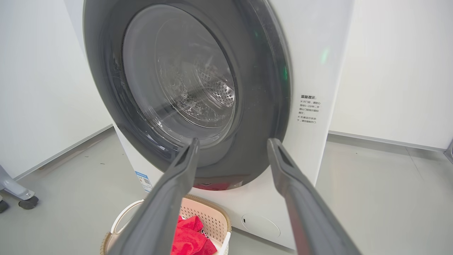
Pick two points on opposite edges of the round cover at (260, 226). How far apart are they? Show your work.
Physical size ≈ 10.8 cm
Edge pixels: (241, 217), (279, 235)
Apparent size = √((279 − 241)² + (235 − 217)²) = 42 px
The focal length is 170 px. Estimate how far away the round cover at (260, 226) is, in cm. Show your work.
Distance = focal length × physical size / apparent size = 170 × 10.8 / 42 = 43.7 cm
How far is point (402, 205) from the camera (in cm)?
54.3
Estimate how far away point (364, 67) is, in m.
0.690
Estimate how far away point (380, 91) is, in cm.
69.7
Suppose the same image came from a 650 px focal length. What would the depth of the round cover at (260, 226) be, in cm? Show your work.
Distance = focal length × physical size / apparent size = 650 × 10.8 / 42 = 167.1 cm
